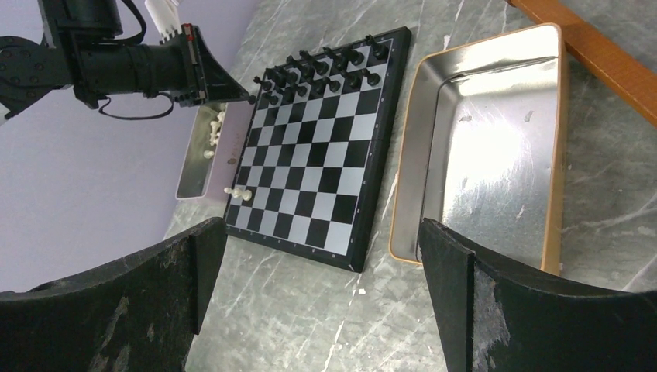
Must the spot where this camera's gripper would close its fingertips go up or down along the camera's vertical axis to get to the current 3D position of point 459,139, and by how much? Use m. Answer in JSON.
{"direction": "up", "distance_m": 0.061}

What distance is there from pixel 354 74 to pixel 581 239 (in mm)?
298

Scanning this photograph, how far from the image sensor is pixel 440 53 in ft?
0.994

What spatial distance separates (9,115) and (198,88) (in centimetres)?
18.8

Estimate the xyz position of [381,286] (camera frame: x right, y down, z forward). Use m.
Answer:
(0.047, 0.101, 0.333)

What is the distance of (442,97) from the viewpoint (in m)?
0.341

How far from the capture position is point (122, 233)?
66.6 centimetres

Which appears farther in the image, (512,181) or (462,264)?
(512,181)

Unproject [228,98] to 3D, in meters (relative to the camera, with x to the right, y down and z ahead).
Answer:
(-0.154, -0.125, 0.486)

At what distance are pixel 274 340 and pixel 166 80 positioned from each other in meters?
0.348

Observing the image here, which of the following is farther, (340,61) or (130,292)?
(340,61)

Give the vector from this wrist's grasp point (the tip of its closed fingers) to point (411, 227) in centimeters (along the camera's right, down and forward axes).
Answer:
(7.5, 2.0, 15.6)

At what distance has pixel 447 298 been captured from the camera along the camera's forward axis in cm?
11.2

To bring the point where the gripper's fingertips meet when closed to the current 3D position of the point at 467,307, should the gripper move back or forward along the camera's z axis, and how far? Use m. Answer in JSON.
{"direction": "back", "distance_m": 0.054}

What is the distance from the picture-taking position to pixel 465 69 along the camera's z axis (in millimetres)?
320

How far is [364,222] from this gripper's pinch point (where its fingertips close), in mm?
208

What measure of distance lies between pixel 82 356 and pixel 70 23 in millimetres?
412

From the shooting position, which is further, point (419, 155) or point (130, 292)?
point (419, 155)

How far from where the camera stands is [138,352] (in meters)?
0.084

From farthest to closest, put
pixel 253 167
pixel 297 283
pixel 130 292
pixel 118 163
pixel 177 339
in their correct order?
pixel 118 163
pixel 253 167
pixel 297 283
pixel 177 339
pixel 130 292

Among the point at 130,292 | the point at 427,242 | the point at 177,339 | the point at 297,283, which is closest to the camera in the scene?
the point at 130,292

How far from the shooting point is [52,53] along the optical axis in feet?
1.087

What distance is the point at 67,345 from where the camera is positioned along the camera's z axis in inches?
2.44

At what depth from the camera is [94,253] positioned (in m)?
0.642

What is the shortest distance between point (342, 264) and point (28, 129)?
568 millimetres

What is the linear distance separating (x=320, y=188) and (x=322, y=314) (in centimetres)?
14.2

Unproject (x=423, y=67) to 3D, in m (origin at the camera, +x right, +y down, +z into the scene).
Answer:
(0.084, -0.110, 0.315)
